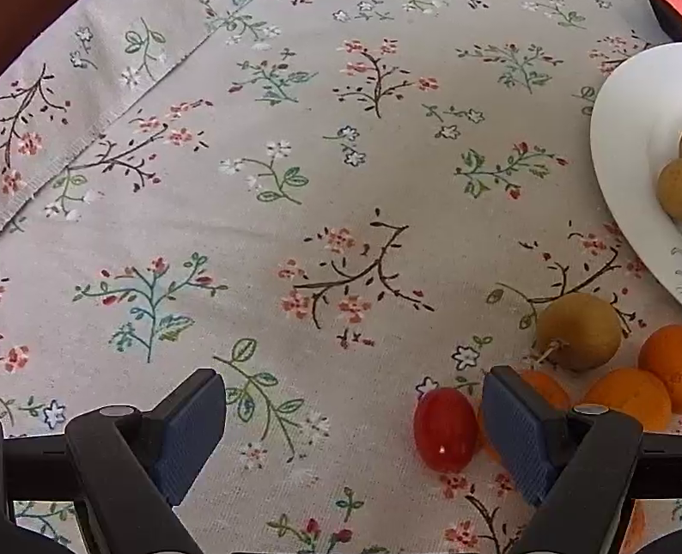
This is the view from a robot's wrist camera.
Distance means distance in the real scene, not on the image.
Please estimate how far point (585, 263) lies from point (262, 167).
That's roughly 137 millimeters.
Please estimate how far point (481, 163) lies from point (180, 80).
That's roughly 152 millimeters.
Please estimate how far point (582, 382) lies from point (139, 38).
That's roughly 254 millimeters.
What depth would a depth sensor at the camera report for point (585, 263)?
Close to 240 millimeters.
Is point (180, 80) out past 200 millimeters from the camera? (Y/N)
Y.
how about point (582, 382), is it farther than 160 millimeters from the camera
(Y/N)
Y.
In terms of distance from the camera, by what margin does point (508, 1) exceed point (481, 163)?
Point (508, 1) sits 87 millimeters further back.
what is distance of point (139, 38) to the camera
292 millimeters or so.
